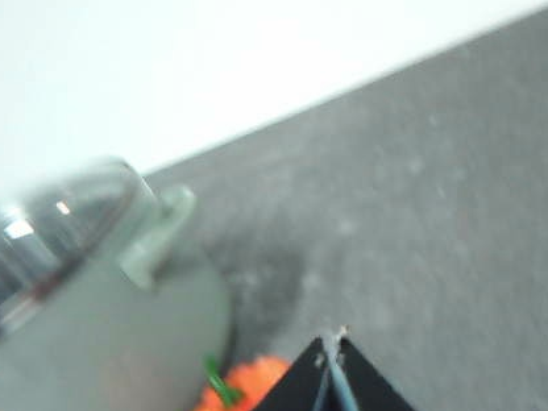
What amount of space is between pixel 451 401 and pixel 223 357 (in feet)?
0.53

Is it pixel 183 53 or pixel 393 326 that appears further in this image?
pixel 183 53

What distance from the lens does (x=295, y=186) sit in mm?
624

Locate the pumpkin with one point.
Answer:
(235, 405)

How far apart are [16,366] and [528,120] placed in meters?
0.42

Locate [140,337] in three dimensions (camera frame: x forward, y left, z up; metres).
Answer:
(0.342, 0.075, -0.075)

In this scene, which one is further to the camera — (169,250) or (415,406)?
(169,250)

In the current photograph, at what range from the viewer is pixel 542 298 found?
1.056 feet

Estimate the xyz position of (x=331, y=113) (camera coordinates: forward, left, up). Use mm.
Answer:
(751, -72, 115)

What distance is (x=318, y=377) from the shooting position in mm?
104

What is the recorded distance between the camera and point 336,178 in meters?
0.59

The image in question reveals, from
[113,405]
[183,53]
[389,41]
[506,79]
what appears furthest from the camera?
[183,53]

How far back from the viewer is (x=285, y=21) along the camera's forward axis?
775mm

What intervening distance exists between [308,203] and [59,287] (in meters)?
0.30

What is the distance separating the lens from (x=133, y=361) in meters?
0.34

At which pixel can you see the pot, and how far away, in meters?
(71, 333), 0.318 meters

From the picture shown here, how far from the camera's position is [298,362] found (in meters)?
0.11

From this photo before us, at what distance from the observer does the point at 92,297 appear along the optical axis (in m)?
0.33

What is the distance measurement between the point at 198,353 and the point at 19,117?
704 millimetres
